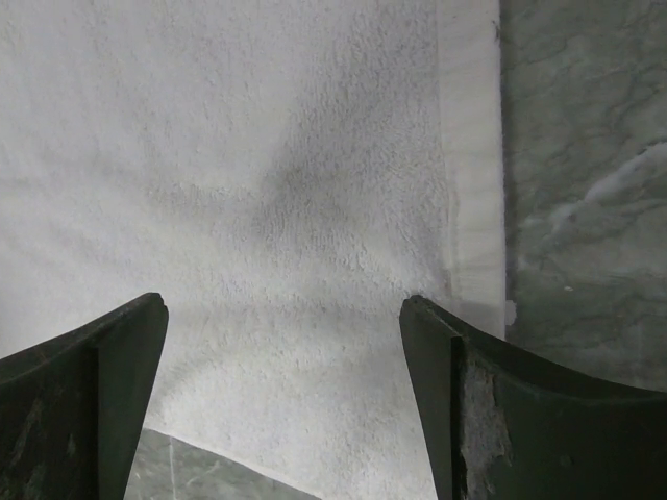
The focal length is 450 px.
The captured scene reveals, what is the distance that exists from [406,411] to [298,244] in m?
0.073

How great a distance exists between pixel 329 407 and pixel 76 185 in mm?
177

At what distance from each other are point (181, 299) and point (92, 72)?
0.115 m

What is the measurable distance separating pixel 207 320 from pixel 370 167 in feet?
0.372

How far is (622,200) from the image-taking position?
0.383 feet

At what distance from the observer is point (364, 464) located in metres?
0.186

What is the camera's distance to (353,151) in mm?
148

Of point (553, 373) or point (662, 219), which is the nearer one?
point (553, 373)

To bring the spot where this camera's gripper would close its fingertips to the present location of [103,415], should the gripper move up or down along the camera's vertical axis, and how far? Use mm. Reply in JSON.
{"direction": "down", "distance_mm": 19}

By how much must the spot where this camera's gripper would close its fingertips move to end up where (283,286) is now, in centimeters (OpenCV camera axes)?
(-0.4, -0.3, 3.3)

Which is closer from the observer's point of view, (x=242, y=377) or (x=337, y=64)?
(x=337, y=64)

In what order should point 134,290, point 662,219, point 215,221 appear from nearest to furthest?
point 662,219, point 215,221, point 134,290

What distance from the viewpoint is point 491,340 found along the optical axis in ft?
0.331

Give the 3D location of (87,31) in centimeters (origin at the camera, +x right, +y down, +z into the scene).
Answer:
(-11.3, -10.0, 19.8)

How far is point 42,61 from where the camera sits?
222 mm

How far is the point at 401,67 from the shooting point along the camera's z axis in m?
0.133

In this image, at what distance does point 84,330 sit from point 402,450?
0.125m

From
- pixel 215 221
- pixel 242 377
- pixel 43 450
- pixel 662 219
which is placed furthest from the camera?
pixel 242 377

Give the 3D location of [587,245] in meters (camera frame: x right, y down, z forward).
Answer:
(0.067, -0.001, 0.124)

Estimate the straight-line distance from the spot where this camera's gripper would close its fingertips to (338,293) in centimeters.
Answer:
2.7

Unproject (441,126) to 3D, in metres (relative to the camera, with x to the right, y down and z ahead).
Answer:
(0.031, -0.035, 0.132)

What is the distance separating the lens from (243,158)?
0.172 m

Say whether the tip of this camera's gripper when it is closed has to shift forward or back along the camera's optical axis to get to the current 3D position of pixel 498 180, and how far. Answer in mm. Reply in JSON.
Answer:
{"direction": "back", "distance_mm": 20}

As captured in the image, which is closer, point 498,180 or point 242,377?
point 498,180

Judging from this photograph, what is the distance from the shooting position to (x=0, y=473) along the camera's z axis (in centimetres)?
6.4

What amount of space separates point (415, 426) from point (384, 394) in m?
0.016

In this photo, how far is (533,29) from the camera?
11.5 cm
